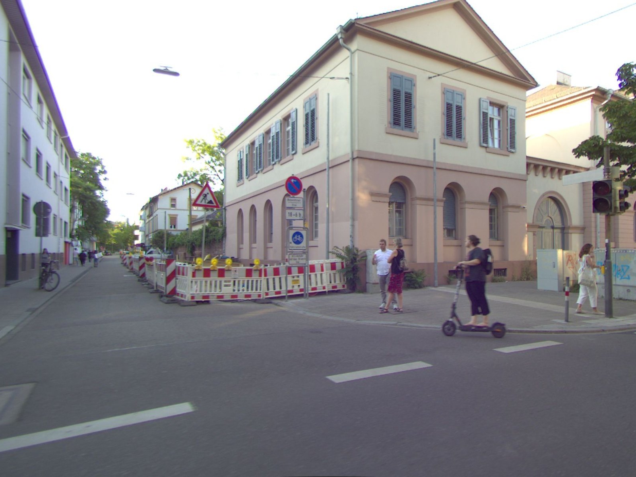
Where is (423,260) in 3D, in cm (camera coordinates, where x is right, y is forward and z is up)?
(395, 1452, -79)

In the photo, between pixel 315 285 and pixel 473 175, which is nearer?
pixel 315 285

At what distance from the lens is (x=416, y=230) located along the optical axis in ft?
47.5

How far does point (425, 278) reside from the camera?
47.8ft

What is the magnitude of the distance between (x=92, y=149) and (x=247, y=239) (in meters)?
51.0

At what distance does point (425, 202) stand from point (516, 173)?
567 centimetres

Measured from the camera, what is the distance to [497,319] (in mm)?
6875

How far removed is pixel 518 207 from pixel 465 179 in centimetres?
359

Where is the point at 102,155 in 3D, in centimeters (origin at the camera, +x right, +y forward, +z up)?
(-3360, 6244, 1246)

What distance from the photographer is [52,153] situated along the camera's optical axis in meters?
30.1

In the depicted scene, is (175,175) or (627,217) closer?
(627,217)

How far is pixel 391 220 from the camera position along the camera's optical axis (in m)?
14.5

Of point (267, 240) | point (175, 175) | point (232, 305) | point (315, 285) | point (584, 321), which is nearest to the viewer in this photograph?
point (584, 321)

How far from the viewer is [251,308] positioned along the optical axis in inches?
387

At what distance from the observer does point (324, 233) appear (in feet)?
47.5

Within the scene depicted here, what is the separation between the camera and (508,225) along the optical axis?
17.1 meters

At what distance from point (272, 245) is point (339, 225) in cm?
655

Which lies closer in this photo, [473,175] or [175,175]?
[473,175]

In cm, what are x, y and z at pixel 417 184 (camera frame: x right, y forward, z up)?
(375, 1453, 195)

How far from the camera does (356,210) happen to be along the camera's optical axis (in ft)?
43.4

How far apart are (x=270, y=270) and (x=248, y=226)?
1177 cm

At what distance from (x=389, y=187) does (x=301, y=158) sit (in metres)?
4.43

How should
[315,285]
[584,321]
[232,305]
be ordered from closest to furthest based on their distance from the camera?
1. [584,321]
2. [232,305]
3. [315,285]
